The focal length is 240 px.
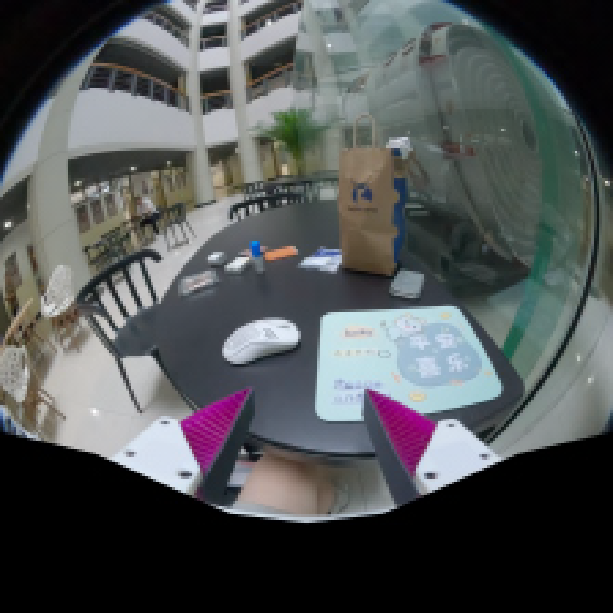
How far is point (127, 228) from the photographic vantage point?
4633mm

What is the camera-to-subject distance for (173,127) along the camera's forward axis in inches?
174.16

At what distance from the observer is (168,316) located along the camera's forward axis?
493 mm

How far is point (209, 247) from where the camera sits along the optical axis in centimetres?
89.4

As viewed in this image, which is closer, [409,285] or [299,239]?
[409,285]

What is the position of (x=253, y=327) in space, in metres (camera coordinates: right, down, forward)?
(-0.082, 0.033, 0.359)

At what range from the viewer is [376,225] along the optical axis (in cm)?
47.0

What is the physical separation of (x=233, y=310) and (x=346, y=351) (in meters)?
0.25

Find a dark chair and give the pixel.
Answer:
[110,288]

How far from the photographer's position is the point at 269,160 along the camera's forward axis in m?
6.54

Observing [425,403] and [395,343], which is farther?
[395,343]

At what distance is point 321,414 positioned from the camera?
262 millimetres

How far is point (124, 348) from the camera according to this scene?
86.0cm

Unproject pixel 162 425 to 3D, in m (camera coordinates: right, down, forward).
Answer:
(-0.069, 0.057, 0.088)

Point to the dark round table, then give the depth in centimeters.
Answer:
(206, 307), 50.0 centimeters

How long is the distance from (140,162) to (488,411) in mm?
7913

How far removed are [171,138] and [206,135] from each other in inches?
55.35

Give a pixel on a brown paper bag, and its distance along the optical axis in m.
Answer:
[365,209], 0.457 m

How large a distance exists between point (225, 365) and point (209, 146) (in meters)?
8.06

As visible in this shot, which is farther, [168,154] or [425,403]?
[168,154]
